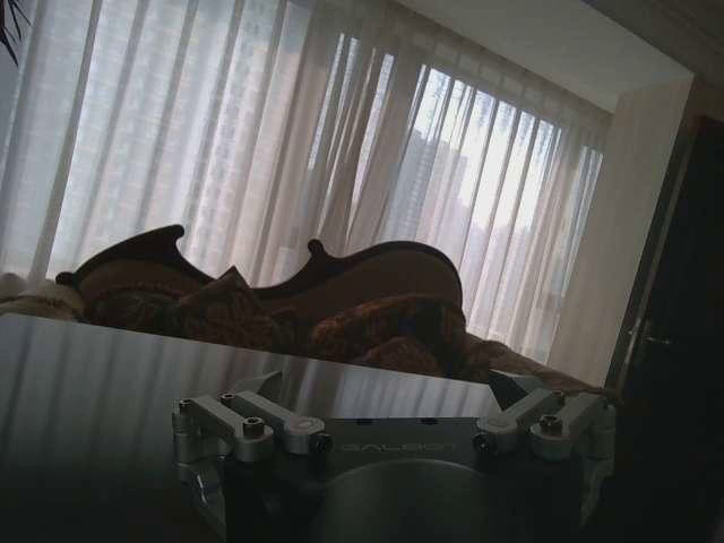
[request] Please report the distance between the lens and the tabletop at 114,386. Answer in a sentence.
[reply] It's about 0.39 m away.
[request] need distance the tabletop at 114,386 to the point at 591,376
Tell me briefly.
[reply] Just about 2.45 m.
[request] whats closer to the camera the point at 591,376 or the point at 563,120
Answer in a sentence.
[reply] The point at 591,376 is closer to the camera.
[request] When you look at this photo, can you tell me which of the two, the point at 605,290 or the point at 509,217, is positioned farther away from the camera that took it? Tell me briefly.
[reply] the point at 509,217
[request] How far does the point at 682,266 lie from the point of view of this shot? Tell me briefly.
[reply] Looks like 2.13 m.
[request] Estimate the camera's range to the point at 454,233. Answer in a sentence.
[reply] The camera is 2.85 m from the point at 454,233.
[request] Looking at this photo, what's the depth of the point at 522,272? Tell me briefly.
[reply] Close to 3.10 m.
[request] How far do you reckon the point at 682,266 is from the point at 563,120? Answer in a sentence.
[reply] The distance is about 1.39 m.
